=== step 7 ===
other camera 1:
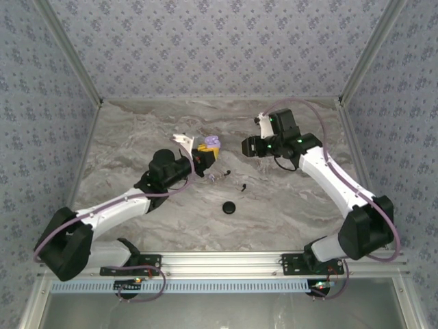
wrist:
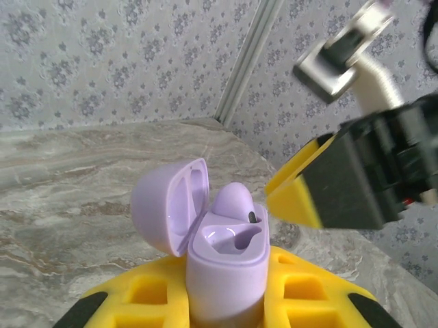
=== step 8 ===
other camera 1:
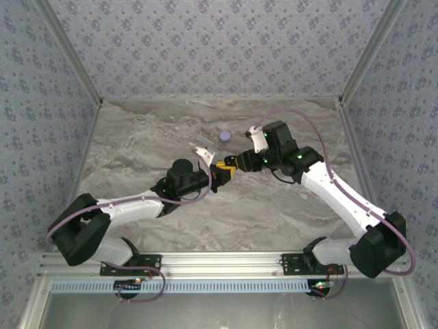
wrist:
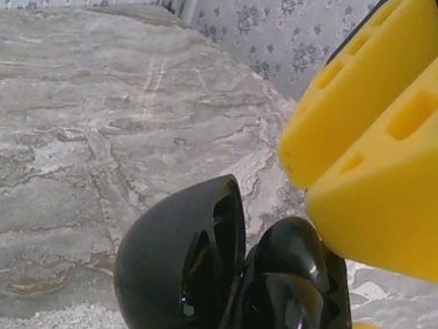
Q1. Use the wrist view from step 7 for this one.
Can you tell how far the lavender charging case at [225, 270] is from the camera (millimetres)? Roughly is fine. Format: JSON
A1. {"value_mm": 58}

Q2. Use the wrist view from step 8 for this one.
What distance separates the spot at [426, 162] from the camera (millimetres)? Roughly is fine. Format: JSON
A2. {"value_mm": 67}

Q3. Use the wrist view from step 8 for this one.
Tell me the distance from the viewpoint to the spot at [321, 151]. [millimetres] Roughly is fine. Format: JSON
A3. {"value_mm": 130}

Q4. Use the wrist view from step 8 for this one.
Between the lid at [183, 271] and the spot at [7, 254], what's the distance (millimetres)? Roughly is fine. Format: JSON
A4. {"value_mm": 287}

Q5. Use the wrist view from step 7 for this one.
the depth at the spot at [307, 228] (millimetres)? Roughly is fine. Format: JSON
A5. {"value_mm": 544}

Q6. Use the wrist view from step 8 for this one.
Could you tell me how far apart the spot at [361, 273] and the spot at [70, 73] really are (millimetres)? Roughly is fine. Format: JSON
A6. {"value_mm": 358}

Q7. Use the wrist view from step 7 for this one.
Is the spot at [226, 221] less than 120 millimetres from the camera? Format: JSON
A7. {"value": true}

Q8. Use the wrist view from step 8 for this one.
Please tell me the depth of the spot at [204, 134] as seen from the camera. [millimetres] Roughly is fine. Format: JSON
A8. {"value_mm": 502}

